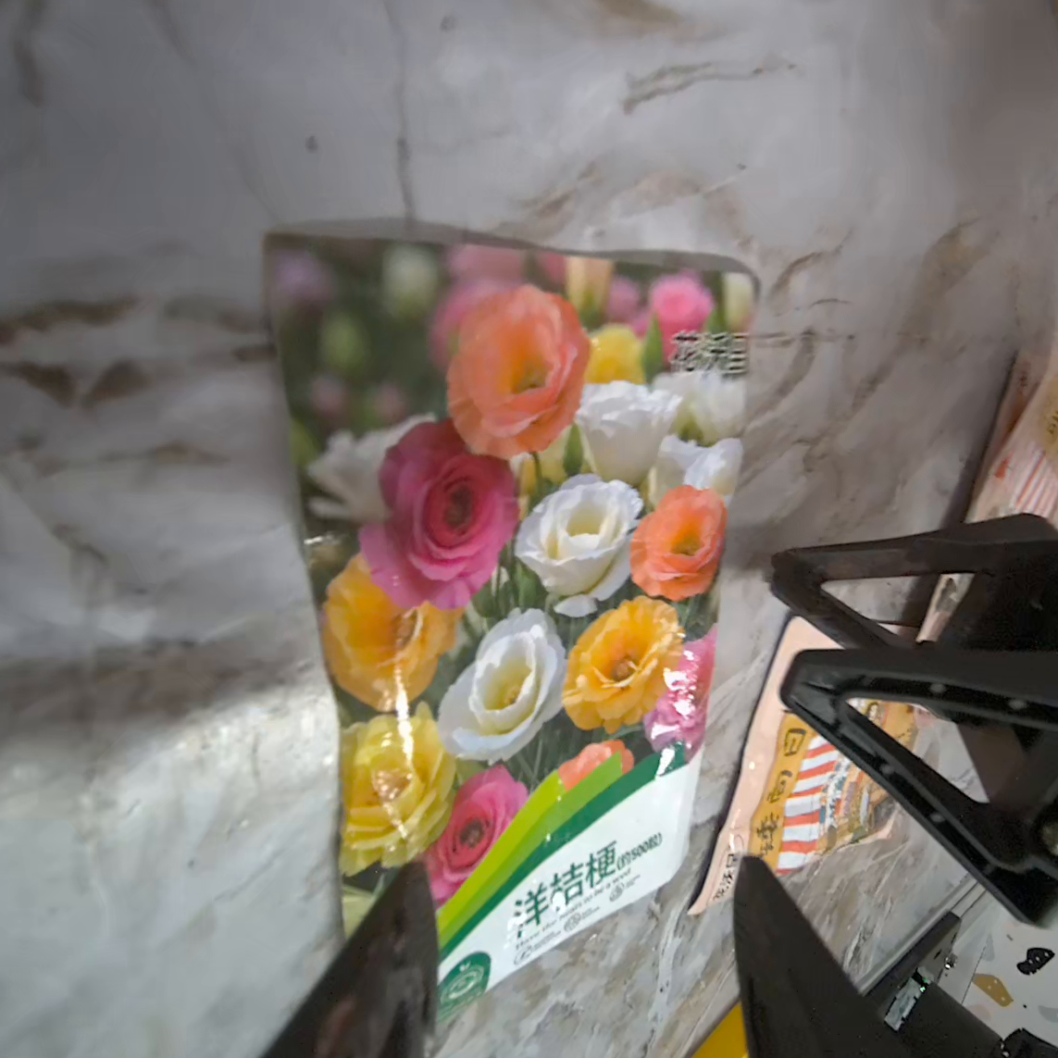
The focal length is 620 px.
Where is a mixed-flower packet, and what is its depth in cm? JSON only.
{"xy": [517, 390], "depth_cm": 12.2}
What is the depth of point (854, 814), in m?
0.301
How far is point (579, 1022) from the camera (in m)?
0.205
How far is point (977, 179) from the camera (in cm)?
21.3
